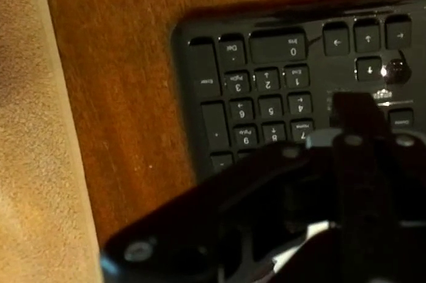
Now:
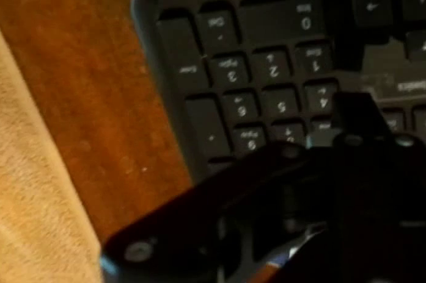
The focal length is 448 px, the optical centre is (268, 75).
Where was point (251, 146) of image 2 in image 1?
[245, 142]
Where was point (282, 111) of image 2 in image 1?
[270, 114]
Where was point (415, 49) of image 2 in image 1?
[362, 72]
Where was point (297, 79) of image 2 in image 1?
[283, 91]
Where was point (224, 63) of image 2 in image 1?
[233, 77]
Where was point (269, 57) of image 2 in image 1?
[266, 74]
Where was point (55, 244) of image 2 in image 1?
[57, 238]
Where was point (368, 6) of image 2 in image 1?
[335, 42]
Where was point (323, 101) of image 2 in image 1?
[300, 107]
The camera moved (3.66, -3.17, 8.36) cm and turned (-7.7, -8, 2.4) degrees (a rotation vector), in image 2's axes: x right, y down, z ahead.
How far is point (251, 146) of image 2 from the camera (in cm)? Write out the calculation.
Match in image 1: (245, 142)
Lens distortion: small
Corrected for the turn = (245, 142) rotated by (7.7, 8, -2.4) degrees = (309, 81)
Disparity in y = 81 − 146 = -65 px
Pixels from centre = 81 − 75 = 6 px
Depth = (focal length × move down − pixels from centre × move ahead) ÷ disparity = (448 × (-3.17) − 6 × 8.36) ÷ (-65) = (-1420.16 − 50.16) ÷ (-65) = -1470.32 ÷ (-65) = 22.6 cm
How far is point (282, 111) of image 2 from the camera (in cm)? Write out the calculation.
Match in image 1: (270, 114)
Lens distortion: small
Corrected for the turn = (270, 114) rotated by (7.7, 8, -2.4) degrees = (333, 52)
Disparity in y = 52 − 111 = -59 px
Pixels from centre = 52 − 75 = -23 px
Depth = (focal length × move down − pixels from centre × move ahead) ÷ disparity = (448 × (-3.17) − (-23) × 8.36) ÷ (-59) = (-1420.16 − (-192.28)) ÷ (-59) = -1227.88 ÷ (-59) = 20.8 cm
